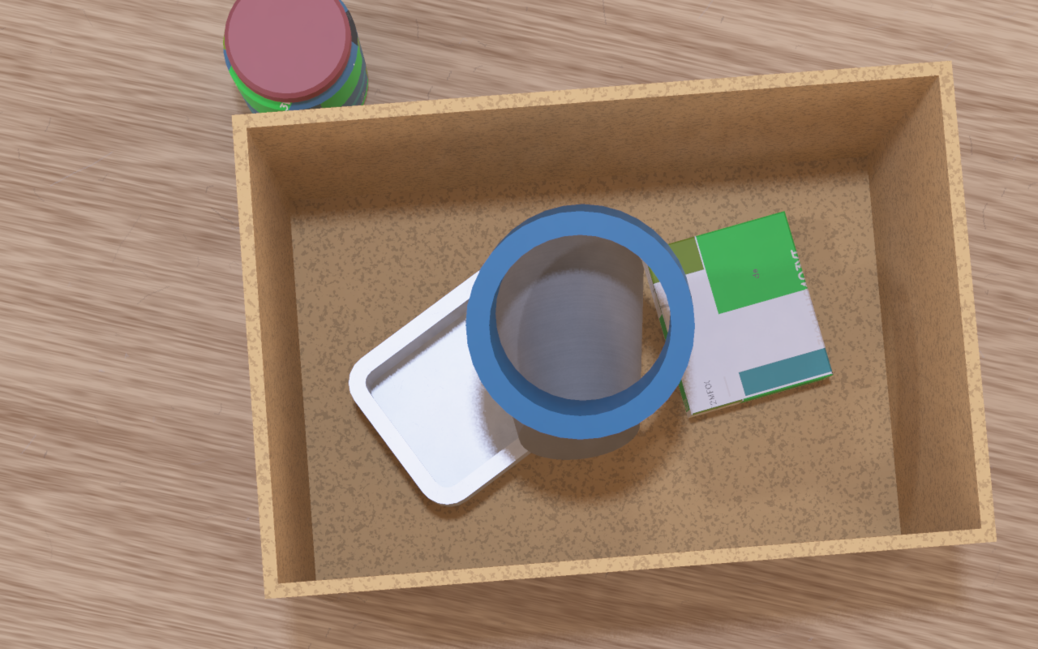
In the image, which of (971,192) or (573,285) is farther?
(971,192)

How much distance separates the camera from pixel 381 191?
1.29 metres

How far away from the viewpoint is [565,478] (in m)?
1.28

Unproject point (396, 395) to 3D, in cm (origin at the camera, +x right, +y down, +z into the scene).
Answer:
(-6.1, 3.5, 128.5)

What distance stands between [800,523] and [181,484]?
306 millimetres

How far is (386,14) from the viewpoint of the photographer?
4.295ft

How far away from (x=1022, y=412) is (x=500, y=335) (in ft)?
0.94

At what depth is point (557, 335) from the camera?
1152 mm

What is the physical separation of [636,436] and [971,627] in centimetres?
18.9

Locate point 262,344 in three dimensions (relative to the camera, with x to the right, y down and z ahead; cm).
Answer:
(-10.6, 0.8, 107.7)

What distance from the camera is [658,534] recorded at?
1283mm

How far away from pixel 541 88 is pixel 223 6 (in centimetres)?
16.5

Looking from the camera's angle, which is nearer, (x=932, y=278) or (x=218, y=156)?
(x=932, y=278)

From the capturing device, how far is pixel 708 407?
4.134ft

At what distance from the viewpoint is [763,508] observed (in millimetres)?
1284

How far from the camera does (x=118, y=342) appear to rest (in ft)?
4.24
